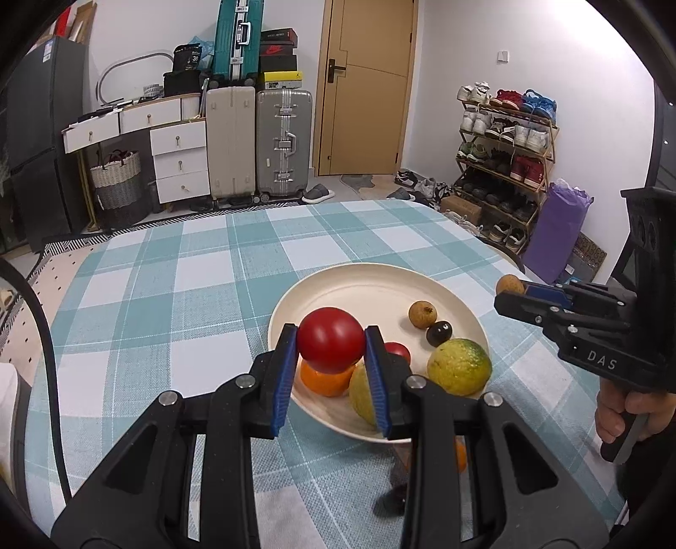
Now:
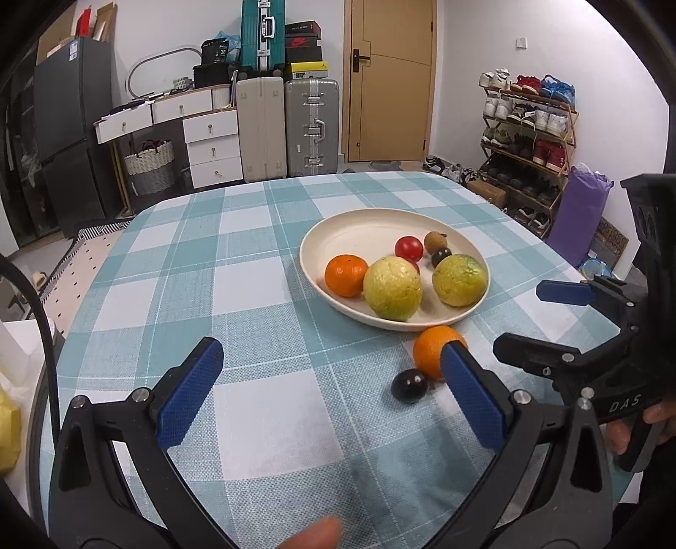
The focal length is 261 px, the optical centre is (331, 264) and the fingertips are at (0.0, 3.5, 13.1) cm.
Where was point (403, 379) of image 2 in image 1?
[400, 496]
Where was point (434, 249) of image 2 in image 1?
[429, 325]
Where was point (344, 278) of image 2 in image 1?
[325, 381]
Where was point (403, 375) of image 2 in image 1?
[400, 491]
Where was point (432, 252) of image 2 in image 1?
[426, 328]
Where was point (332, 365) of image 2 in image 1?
[317, 480]
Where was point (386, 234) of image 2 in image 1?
[369, 293]
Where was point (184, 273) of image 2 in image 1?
[137, 348]
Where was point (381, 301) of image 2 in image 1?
[372, 417]
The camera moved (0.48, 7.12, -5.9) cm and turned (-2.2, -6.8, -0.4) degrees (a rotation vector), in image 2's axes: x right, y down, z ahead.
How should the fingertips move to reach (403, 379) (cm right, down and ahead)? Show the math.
Same point in image 1: (400, 496)
Lens distortion: too large to triangulate
Depth ≈ 17.7 cm
Right of the camera ≈ 5.5 cm
Down from the camera ≈ 8.7 cm
From the fingertips = (right, down, depth) - fingertips = (5.5, 8.7, 17.7) - (0.0, 3.5, 13.1) = (5.5, 5.2, 4.6) cm
Is that point where the fingertips would close? no
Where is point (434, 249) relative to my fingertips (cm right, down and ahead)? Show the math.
Same point in image 1: (429, 325)
Lens distortion: small
Without the rotation = (429, 325) rotated by (2.2, 6.8, 0.4) degrees = (465, 318)
Disparity in y = 318 - 249 = 69 px
Pixels from centre = 318 - 264 = 54 px
Depth = (focal length × move down - pixels from centre × move ahead) / disparity = (261 × 7.12 - 54 × (-5.9)) / 69 = (1858.32 - (-318.6)) / 69 = 2176.92 / 69 = 31.5 cm
Right of the camera ≈ 13.3 cm
Down from the camera ≈ -1.9 cm
From the fingertips = (right, down, depth) - fingertips = (13.3, -1.9, 31.5) - (0.0, 3.5, 13.1) = (13.3, -5.4, 18.4) cm
Is that point where the fingertips would close? no
